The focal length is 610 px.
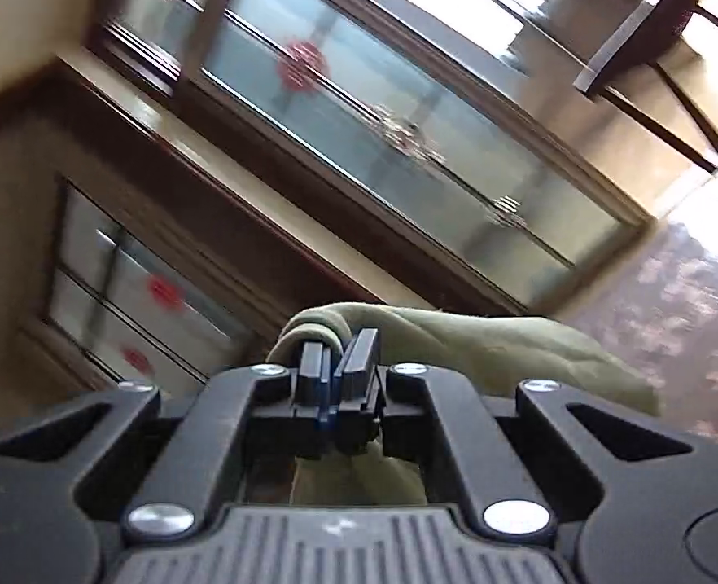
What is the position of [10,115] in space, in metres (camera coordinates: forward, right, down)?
(2.638, -1.781, -0.850)

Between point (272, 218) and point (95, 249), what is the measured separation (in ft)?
6.73

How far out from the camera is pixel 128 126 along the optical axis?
9.365 feet

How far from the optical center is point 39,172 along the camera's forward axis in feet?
11.94

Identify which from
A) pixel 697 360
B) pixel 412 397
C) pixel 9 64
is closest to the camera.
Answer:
pixel 412 397

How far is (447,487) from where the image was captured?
3.02 inches

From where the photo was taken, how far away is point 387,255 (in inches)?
118.95

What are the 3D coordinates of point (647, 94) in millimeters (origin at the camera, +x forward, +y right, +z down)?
(3224, 1755, -1135)

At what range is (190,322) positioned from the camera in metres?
4.30

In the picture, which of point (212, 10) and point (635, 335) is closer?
point (635, 335)

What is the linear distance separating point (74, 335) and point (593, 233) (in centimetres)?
446.7

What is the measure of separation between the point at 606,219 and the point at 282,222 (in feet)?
4.99

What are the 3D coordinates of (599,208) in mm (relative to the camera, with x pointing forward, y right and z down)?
(2543, 1074, -349)

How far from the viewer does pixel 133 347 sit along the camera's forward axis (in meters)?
4.83

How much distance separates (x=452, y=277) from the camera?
2967 mm

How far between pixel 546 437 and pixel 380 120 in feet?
9.03

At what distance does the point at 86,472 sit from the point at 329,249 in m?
2.89

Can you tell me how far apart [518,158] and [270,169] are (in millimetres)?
1225

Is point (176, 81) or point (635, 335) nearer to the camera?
point (635, 335)

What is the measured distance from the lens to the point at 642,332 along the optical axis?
0.62 meters

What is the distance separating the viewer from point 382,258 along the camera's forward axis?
3.04m

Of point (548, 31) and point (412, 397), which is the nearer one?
point (412, 397)

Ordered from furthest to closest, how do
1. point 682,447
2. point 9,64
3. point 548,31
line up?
point 548,31 > point 9,64 > point 682,447
